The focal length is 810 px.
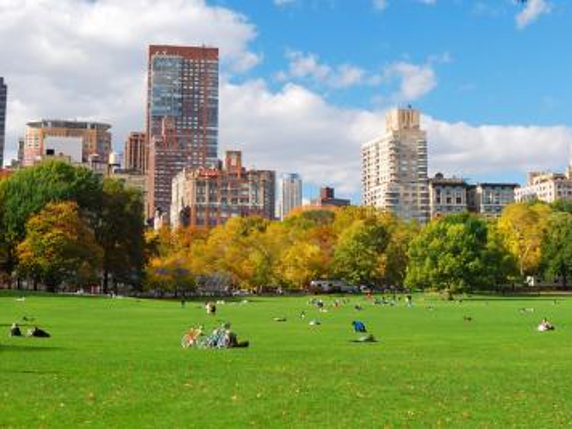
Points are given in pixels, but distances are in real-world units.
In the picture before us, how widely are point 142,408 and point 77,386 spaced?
12.2ft

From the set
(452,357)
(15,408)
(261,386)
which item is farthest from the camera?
(452,357)

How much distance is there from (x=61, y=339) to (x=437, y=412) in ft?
76.1

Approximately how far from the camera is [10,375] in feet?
69.3

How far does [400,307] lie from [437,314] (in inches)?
591

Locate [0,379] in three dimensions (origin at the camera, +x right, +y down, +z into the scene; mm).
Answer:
(-6861, 3993, 20039)

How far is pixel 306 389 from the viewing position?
18302 millimetres

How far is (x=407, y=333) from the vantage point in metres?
40.1

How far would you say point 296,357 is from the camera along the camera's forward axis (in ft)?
87.5

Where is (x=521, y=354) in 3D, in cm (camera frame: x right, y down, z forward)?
(821, 488, 2789)

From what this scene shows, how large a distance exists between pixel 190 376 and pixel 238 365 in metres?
3.43

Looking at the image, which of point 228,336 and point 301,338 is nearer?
point 228,336

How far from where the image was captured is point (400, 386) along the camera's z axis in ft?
62.4

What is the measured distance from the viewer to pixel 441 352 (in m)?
28.7

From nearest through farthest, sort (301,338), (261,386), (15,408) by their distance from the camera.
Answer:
(15,408), (261,386), (301,338)

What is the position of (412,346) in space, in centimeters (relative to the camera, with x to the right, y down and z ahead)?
(499, 521, 3188)

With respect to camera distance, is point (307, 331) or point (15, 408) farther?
point (307, 331)

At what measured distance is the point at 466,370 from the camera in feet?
73.8

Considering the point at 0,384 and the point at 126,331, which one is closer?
the point at 0,384

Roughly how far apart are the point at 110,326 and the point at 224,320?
9.81 m

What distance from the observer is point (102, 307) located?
69.7 m

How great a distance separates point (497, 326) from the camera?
45.5 metres

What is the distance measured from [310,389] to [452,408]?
12.3 feet
